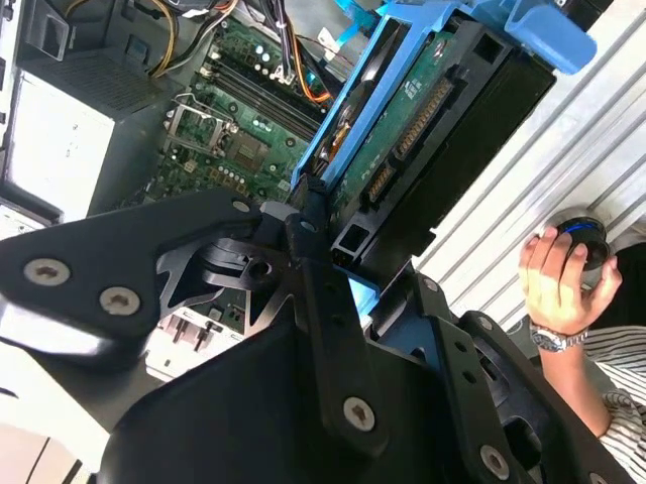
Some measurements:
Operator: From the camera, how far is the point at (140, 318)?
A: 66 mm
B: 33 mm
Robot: A
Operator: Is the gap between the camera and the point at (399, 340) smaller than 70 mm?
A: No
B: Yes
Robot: A
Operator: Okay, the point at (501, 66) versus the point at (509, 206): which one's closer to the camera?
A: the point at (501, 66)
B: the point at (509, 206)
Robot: A
